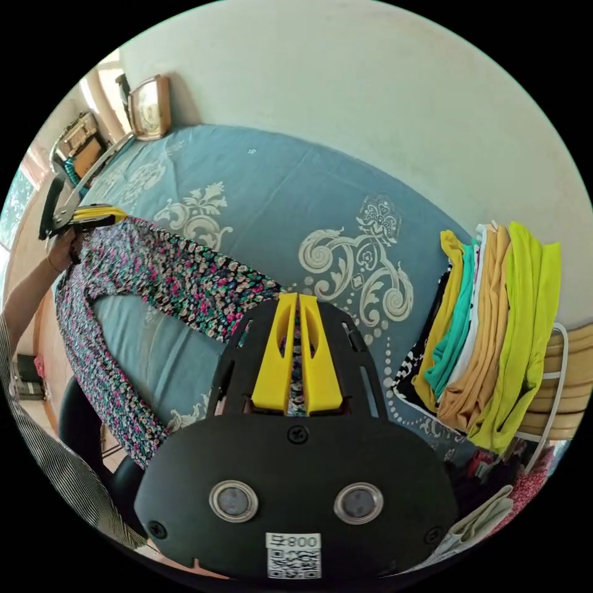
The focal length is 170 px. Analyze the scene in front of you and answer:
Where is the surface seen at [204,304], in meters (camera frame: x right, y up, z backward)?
(-0.167, -0.004, -0.283)

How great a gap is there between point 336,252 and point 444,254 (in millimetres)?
305

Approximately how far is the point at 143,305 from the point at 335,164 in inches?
23.72

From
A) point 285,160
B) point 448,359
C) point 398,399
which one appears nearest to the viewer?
point 448,359

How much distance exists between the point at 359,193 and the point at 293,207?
177mm

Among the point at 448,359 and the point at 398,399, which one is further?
the point at 398,399

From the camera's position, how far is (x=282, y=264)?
0.33 meters

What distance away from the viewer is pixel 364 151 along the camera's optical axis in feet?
1.29

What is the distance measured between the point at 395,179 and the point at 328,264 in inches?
14.91

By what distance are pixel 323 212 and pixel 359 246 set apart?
0.359ft

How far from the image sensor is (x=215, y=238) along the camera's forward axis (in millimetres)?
334

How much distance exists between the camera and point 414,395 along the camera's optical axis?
260 mm

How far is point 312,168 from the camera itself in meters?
0.39

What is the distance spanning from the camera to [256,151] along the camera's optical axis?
39.7 cm

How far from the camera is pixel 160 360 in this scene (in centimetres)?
27.2

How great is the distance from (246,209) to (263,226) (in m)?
0.07

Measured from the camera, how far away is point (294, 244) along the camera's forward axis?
1.101 ft

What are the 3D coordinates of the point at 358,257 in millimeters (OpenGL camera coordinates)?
(122, 89, -334)

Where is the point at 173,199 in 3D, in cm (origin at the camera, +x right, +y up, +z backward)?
(-34.5, 28.1, -35.5)

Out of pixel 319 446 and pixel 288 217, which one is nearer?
pixel 319 446

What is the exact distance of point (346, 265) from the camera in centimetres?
33.1

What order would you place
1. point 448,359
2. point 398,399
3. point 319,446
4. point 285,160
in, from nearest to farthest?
1. point 319,446
2. point 448,359
3. point 398,399
4. point 285,160
